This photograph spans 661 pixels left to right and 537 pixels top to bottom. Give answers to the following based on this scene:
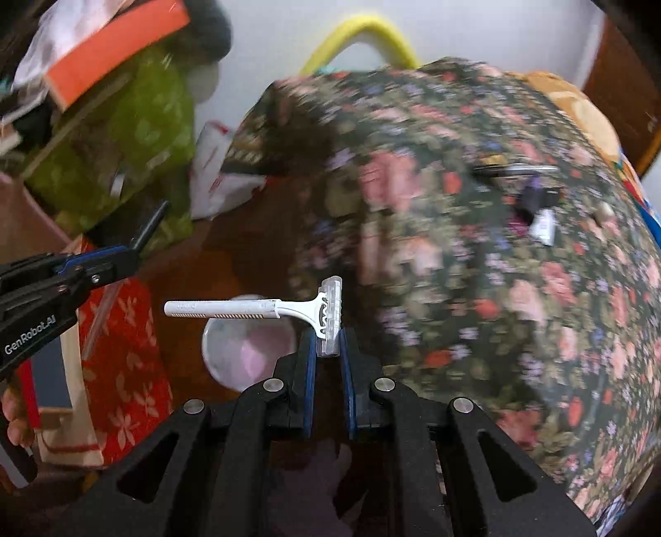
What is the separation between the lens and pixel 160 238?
0.717 meters

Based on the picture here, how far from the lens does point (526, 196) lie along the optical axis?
0.679 feet

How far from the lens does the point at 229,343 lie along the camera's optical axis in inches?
22.67

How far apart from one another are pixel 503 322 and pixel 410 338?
8.5 centimetres

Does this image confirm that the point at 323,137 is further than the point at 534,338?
Yes

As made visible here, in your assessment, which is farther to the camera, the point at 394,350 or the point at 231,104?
the point at 231,104

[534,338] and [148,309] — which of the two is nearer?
[534,338]

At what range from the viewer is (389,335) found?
21.4 centimetres

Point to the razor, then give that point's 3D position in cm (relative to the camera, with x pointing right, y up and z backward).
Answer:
(256, 308), at (-3.5, -1.9, -13.1)

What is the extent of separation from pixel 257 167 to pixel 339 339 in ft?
1.327

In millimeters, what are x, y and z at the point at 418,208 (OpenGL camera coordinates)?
(83, 56, -206)

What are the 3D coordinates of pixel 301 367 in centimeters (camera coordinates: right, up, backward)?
(-0.7, -3.4, -8.7)

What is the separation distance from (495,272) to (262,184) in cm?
80.4

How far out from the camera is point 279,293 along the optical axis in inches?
27.54

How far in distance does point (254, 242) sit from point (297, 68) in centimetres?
70.0

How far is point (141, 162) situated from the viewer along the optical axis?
0.410 metres

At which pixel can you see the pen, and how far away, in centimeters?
(151,225), 14.6 centimeters

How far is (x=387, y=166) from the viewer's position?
20.9 centimetres

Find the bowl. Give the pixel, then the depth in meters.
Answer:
[244,347], 0.610 meters

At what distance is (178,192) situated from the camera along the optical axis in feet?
2.258
